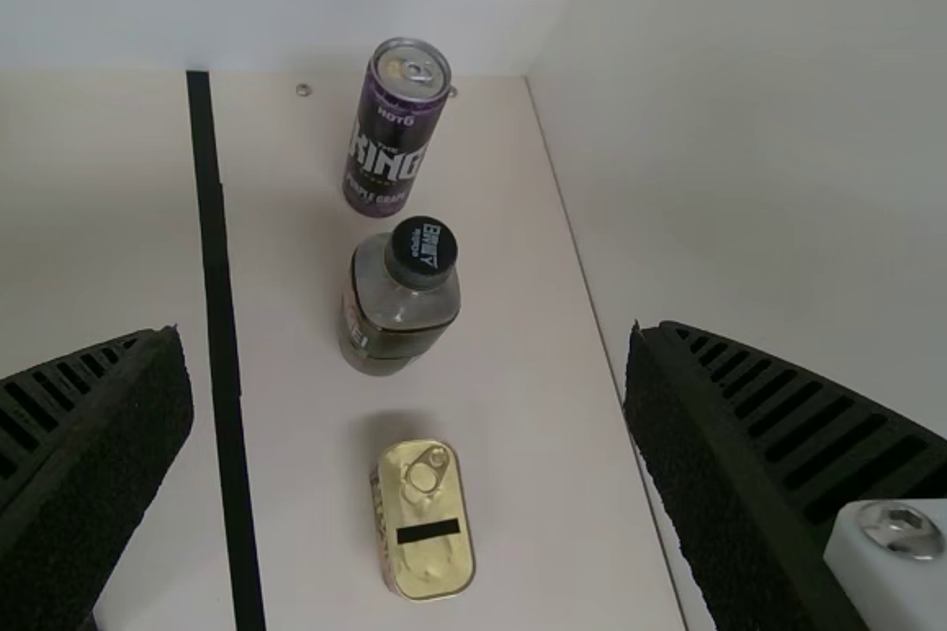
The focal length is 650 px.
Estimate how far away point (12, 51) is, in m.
0.496
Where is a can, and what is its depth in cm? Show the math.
Location: (408, 74)
Endpoints: (355, 119), (430, 136)
Apparent size = sqrt((430 - 355)^2 + (136 - 119)^2) = 77 px
True size ≈ 5.4 cm
Distance = focal length * true size / apparent size = 650 * 5.4 / 77 = 45.6 cm
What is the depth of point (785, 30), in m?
0.365
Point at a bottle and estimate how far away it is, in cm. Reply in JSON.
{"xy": [404, 286], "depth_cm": 37.0}
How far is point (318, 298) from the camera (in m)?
0.507
